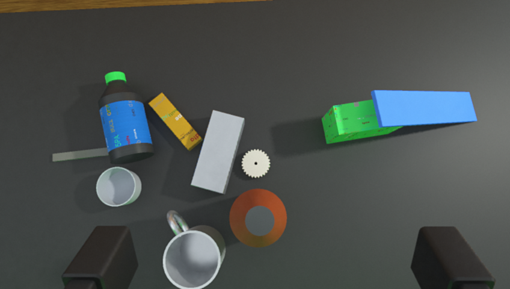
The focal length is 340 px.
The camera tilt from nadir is 9°.
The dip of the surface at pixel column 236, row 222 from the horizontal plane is 63°.
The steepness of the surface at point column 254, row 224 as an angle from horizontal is 0°.
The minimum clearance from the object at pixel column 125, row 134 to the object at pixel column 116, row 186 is 6 millimetres.
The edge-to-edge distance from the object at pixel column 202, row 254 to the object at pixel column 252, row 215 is 30 millimetres.
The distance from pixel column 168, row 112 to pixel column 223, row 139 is 109 millimetres.
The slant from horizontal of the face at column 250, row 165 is 0°.
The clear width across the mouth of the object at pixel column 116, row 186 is 57 millimetres.
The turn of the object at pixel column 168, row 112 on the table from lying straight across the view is 49°.
